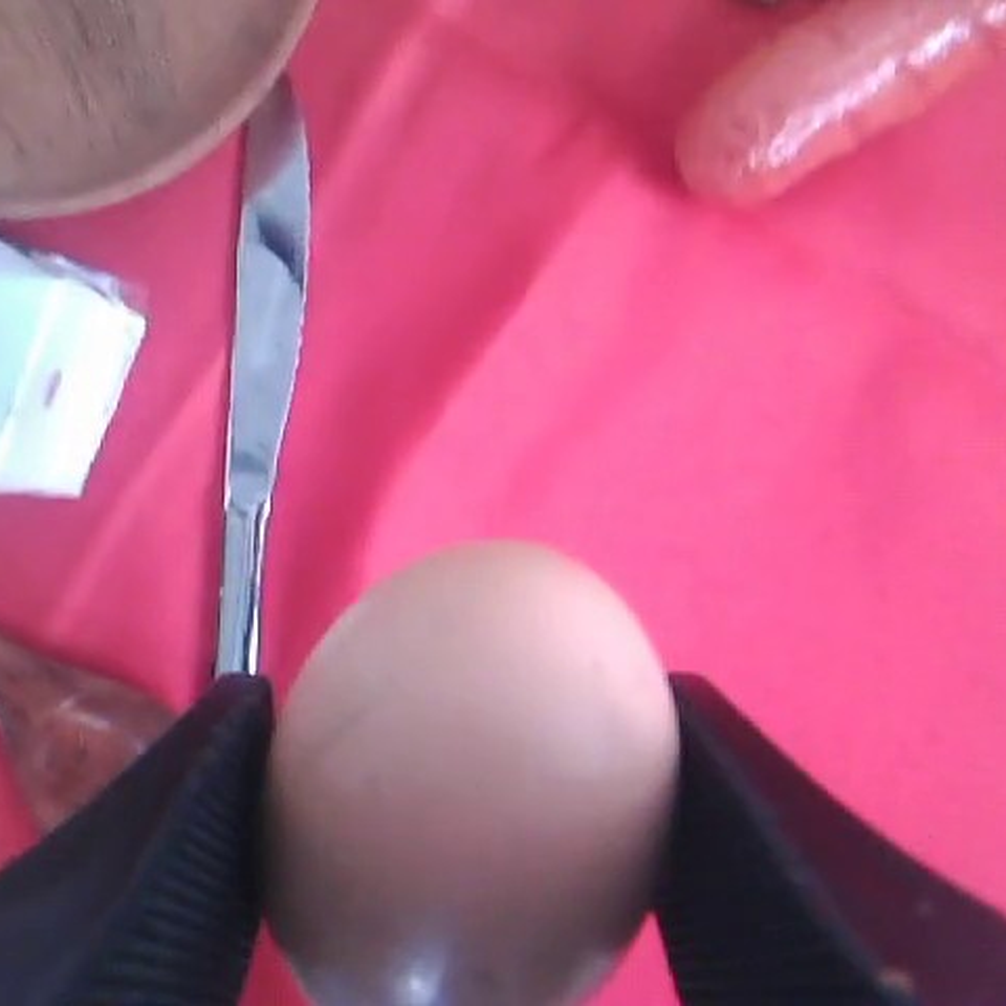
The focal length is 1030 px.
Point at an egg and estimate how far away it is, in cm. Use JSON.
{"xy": [474, 755], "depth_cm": 9.0}
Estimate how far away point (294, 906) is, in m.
0.098
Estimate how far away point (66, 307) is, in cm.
20.9
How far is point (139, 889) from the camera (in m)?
0.074
